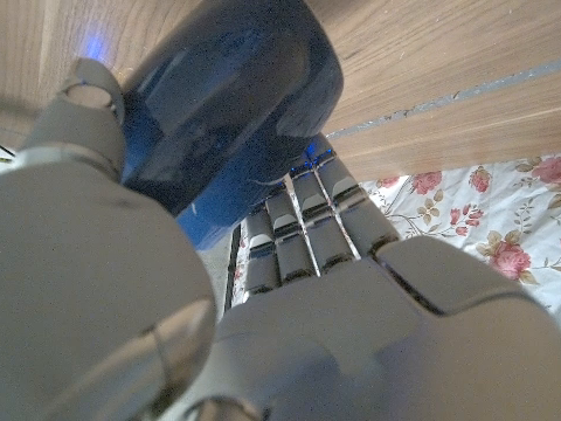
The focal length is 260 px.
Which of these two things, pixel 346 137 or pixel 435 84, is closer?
pixel 435 84

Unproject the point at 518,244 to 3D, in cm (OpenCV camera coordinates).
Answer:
(40.0, 5.3, 42.3)

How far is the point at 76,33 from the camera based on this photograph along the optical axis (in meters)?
0.281

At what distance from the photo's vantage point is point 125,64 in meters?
0.318

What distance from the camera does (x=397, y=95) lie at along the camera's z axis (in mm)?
320

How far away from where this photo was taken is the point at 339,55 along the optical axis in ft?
0.878

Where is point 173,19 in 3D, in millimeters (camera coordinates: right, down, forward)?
(-98, -162, 249)

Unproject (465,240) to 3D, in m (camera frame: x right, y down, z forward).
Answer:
(0.351, 0.052, 0.481)

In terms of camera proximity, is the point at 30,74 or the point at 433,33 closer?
the point at 433,33

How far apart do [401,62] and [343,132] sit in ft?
0.539

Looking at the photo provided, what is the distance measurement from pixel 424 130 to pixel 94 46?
0.437 meters

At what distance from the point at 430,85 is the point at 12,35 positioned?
46.0cm

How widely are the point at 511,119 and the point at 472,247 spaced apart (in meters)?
0.221

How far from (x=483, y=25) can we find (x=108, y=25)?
34.3cm

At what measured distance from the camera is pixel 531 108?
0.315 metres

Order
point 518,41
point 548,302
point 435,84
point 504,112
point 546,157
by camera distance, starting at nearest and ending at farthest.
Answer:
point 518,41
point 435,84
point 504,112
point 548,302
point 546,157

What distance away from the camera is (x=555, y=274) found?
1.259 ft

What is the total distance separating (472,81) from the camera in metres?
0.282

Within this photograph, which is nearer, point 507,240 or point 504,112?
point 504,112

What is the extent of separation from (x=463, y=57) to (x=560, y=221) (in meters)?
0.332

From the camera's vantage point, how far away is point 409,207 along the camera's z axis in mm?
581

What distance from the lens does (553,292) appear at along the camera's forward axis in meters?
0.381

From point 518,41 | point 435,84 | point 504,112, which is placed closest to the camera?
point 518,41
